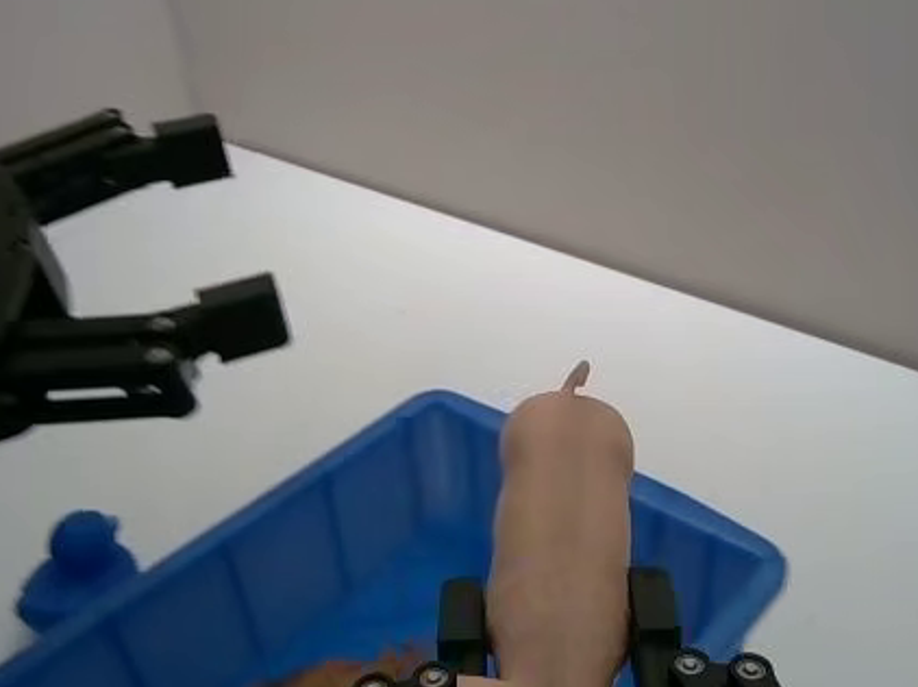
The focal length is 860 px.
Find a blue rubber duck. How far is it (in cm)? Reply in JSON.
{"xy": [88, 561], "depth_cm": 35.9}
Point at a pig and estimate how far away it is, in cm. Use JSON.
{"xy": [562, 533], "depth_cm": 16.6}
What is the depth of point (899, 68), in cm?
45.6
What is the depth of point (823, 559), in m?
0.40
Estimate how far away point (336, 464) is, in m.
0.35
